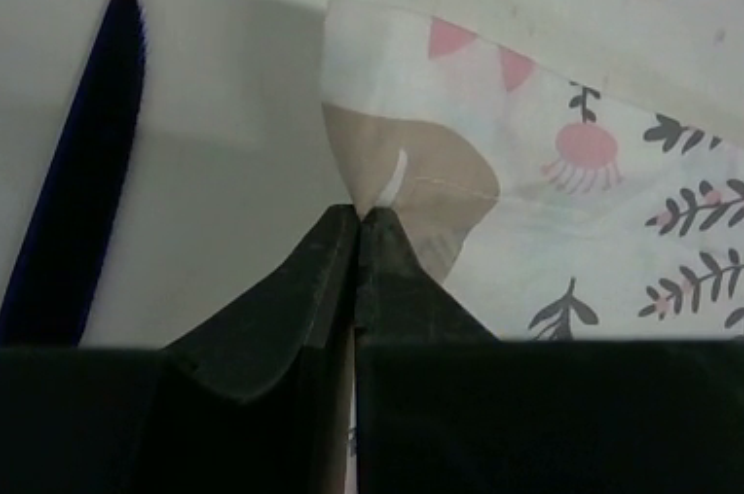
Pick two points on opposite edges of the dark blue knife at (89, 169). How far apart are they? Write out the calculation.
Real size ~ 1.7 cm
Opposite edges: (52, 157), (123, 180)
Apparent size = sqrt((123 - 52)**2 + (180 - 157)**2) = 75 px
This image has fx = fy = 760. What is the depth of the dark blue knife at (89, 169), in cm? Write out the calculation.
Distance = focal length * real size / apparent size = 760 * 1.7 / 75 = 17.2 cm
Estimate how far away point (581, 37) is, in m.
0.21
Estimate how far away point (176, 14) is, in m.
0.18
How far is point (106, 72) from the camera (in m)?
0.18
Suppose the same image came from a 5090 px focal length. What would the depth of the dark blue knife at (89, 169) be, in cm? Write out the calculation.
Distance = focal length * real size / apparent size = 5090 * 1.7 / 75 = 115.4 cm
